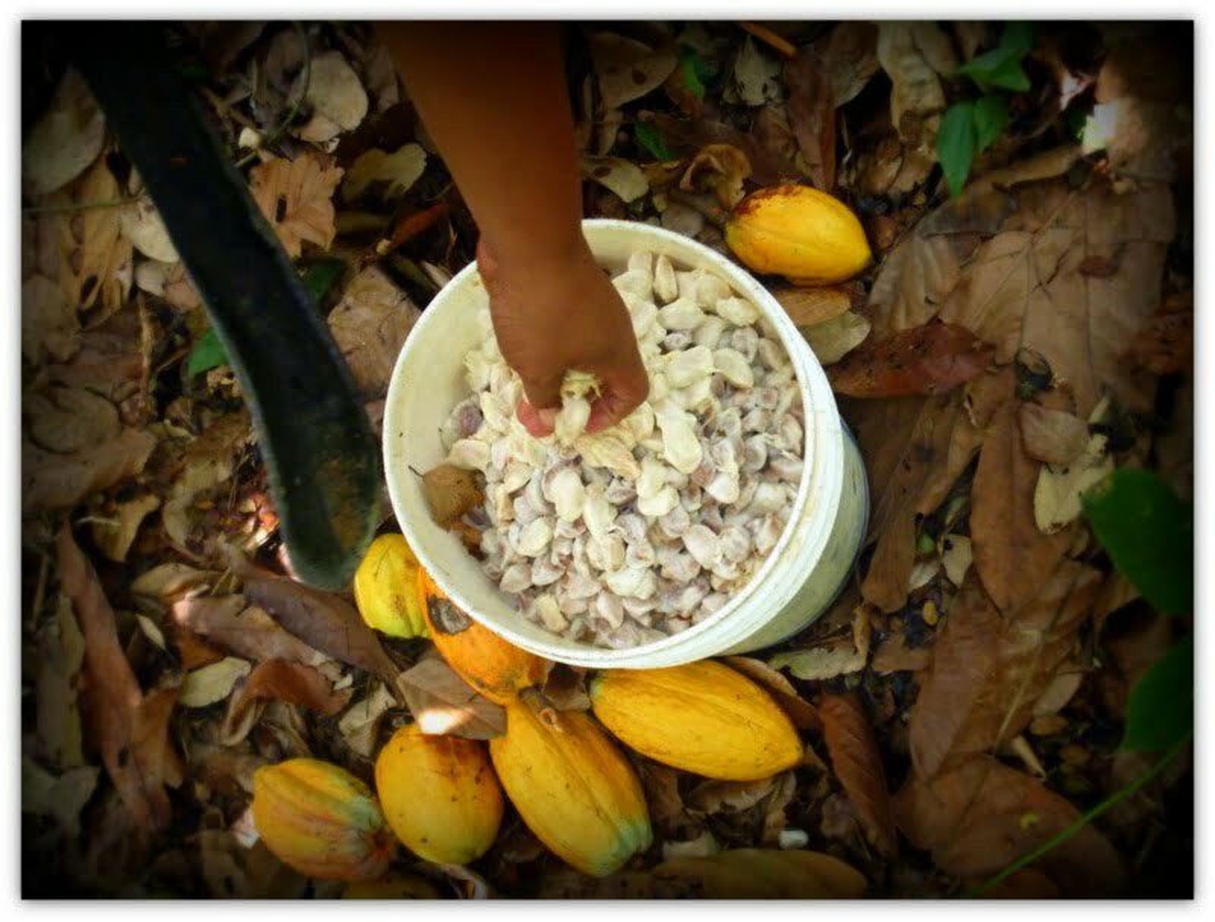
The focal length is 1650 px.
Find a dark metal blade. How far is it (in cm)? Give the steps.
Pixel: (243, 299)
Edges: (111, 22), (357, 564)
Apparent size = sqrt((357 - 111)^2 + (564 - 22)^2) = 595 px
Real size ≈ 34.9 cm
Distance = focal length * real size / apparent size = 1650 * 34.9 / 595 = 96.8 cm
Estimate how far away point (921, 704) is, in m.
1.151
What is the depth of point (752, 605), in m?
1.012
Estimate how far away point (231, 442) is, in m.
1.286
